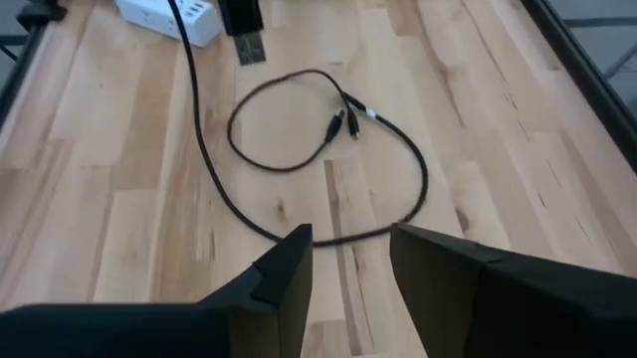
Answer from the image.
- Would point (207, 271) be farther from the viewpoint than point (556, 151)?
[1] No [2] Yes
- 1
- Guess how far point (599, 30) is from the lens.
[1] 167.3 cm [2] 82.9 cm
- 1
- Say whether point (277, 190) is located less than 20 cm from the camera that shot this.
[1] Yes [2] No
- 2
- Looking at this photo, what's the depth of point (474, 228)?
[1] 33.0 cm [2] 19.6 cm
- 1
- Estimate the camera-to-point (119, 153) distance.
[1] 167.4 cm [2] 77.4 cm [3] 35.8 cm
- 3
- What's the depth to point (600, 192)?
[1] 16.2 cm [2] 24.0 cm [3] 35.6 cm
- 3
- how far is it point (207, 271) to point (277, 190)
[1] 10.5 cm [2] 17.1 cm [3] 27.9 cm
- 1
